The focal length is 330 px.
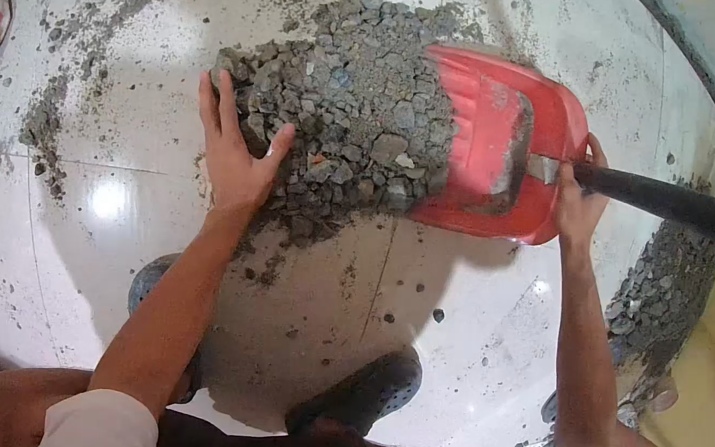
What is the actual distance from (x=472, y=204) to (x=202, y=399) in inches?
22.07

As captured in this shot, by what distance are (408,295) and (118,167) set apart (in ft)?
1.538

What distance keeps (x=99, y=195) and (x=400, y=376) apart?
55.2 centimetres

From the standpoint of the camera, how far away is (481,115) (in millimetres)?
424

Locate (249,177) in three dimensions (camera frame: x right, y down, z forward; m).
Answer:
(-0.114, -0.050, 0.340)

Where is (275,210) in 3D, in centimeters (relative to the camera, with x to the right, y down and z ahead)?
(-10.5, -1.7, 42.0)

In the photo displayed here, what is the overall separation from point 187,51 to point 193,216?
0.224 meters

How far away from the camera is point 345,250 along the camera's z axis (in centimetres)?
46.2

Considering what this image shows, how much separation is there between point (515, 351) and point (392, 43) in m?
0.599

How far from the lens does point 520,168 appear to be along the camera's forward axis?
45.5cm

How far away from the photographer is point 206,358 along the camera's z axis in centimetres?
48.7

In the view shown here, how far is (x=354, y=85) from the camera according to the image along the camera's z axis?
370 mm

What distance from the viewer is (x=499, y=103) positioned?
1.387 feet

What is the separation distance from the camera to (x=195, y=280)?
30.4cm

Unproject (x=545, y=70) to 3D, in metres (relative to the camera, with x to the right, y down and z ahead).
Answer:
(0.308, -0.238, 0.426)

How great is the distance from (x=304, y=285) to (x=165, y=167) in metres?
0.257

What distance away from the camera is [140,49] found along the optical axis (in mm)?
327

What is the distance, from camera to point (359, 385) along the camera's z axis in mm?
519
